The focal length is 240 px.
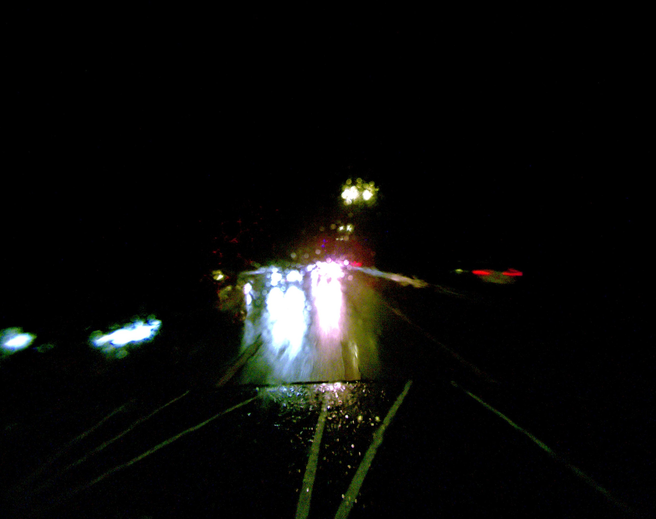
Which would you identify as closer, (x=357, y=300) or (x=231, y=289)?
(x=231, y=289)

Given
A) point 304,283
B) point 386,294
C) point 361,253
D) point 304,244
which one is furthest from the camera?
point 304,244

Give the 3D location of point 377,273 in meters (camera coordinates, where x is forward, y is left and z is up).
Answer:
(19.91, -4.18, -1.16)

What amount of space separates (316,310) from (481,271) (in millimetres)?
7590

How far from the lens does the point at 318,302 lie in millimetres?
9990

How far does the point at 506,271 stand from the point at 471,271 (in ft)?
6.06

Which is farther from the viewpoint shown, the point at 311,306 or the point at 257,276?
the point at 257,276

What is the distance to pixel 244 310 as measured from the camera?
655cm

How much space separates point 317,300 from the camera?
1037 centimetres

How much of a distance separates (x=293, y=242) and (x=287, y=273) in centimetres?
3747

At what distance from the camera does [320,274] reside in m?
23.3

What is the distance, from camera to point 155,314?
3816 mm

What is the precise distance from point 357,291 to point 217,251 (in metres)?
45.2

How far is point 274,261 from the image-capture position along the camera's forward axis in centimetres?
5469

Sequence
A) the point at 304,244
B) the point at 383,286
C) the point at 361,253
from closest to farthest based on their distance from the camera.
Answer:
1. the point at 383,286
2. the point at 361,253
3. the point at 304,244

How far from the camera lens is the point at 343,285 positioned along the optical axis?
16196 millimetres

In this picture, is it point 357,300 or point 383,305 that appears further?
point 357,300

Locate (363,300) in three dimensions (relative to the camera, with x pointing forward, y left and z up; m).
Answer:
(10.16, -1.51, -1.76)

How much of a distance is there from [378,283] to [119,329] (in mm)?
13996

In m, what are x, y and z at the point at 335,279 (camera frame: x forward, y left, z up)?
(22.74, -0.74, -1.95)

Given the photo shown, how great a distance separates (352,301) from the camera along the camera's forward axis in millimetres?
9869

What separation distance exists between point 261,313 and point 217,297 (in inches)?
118

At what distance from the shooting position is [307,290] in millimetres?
14342
